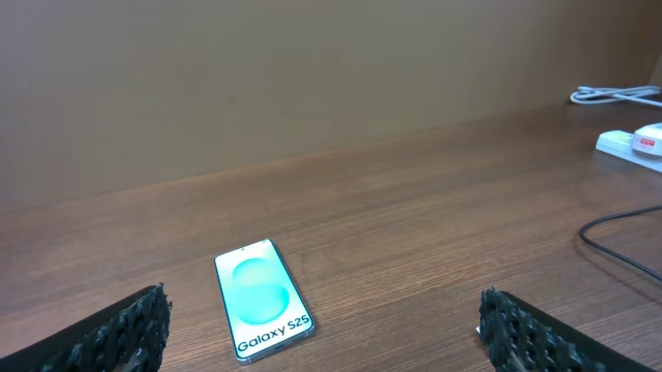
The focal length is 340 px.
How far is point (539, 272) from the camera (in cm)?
33.4
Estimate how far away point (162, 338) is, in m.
0.094
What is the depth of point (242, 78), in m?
0.555
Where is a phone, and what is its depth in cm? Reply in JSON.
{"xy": [270, 319], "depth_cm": 29.9}
